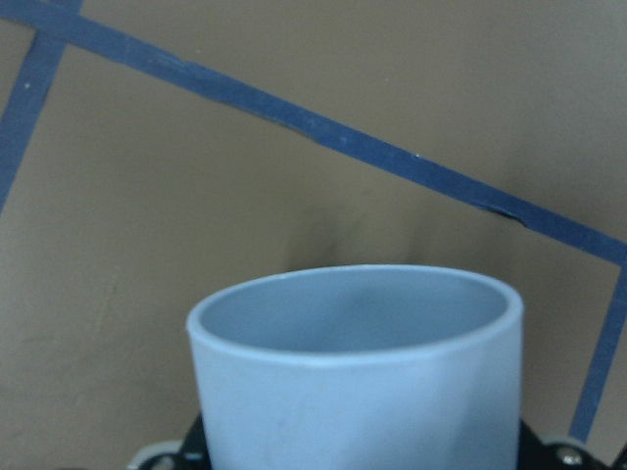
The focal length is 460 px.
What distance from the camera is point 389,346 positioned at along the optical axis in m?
0.155

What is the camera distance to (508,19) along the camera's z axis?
177mm

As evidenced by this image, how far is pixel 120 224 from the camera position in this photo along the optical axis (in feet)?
0.496

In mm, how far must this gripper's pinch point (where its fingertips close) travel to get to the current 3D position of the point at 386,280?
44

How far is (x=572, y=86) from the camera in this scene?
0.184 m

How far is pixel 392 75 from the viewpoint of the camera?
168 mm

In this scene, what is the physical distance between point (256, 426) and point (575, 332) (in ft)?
0.491

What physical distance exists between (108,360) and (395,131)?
0.422ft

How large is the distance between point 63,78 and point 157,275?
0.071 metres

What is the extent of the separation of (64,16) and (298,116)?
8.2 centimetres

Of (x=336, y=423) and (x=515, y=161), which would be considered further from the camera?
(x=515, y=161)

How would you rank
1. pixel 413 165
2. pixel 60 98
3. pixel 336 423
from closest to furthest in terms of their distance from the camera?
pixel 336 423 → pixel 60 98 → pixel 413 165

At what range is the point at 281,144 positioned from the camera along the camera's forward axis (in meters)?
0.161

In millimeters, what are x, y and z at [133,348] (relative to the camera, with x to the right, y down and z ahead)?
(-61, 38, 153)

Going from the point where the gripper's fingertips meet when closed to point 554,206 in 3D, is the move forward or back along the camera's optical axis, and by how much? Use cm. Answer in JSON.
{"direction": "forward", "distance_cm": 2.3}

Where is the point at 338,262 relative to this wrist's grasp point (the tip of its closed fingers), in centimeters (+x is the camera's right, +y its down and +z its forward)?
(-0.4, -4.8, 0.6)

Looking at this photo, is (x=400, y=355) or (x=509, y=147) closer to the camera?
(x=400, y=355)

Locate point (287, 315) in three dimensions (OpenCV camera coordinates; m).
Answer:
(-0.009, 0.027, 0.153)

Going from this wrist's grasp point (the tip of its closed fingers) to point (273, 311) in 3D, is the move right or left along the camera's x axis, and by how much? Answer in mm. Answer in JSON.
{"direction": "left", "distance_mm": 26}

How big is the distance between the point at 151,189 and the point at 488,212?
12.5cm

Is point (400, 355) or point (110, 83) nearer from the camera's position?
point (400, 355)

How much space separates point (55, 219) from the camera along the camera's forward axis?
14.7 cm

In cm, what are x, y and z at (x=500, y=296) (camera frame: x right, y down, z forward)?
(7.2, 2.3, 17.8)

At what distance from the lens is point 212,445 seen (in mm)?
110

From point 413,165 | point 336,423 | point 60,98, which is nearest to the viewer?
point 336,423

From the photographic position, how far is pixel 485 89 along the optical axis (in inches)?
6.93

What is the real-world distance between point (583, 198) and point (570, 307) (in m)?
0.045
